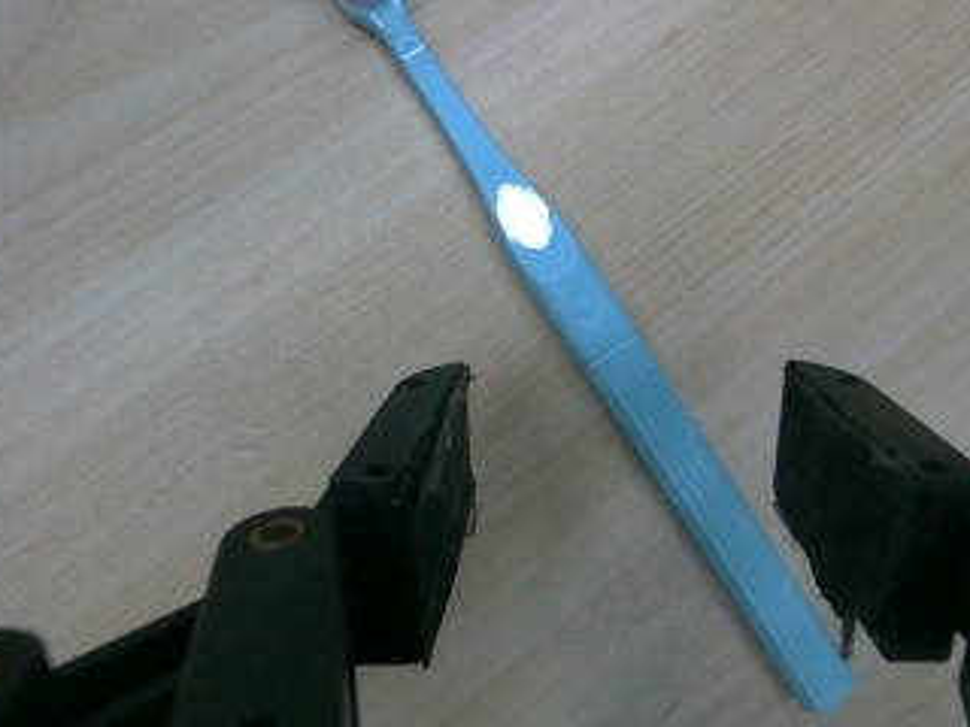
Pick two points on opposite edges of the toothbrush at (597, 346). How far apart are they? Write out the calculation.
Actual size ≈ 1.3 cm
Edge pixels: (577, 360), (633, 323)
Apparent size = √((633 − 577)² + (360 − 323)²) = 67 px
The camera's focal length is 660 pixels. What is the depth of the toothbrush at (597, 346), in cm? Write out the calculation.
Distance from the camera = focal length × actual size / apparent size = 660 × 1.3 / 67 = 12.8 cm
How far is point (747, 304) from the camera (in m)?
0.14
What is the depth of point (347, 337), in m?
0.12
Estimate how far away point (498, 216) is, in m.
0.12
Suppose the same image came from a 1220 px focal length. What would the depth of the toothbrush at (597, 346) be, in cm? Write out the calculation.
Distance from the camera = focal length × actual size / apparent size = 1220 × 1.3 / 67 = 23.7 cm
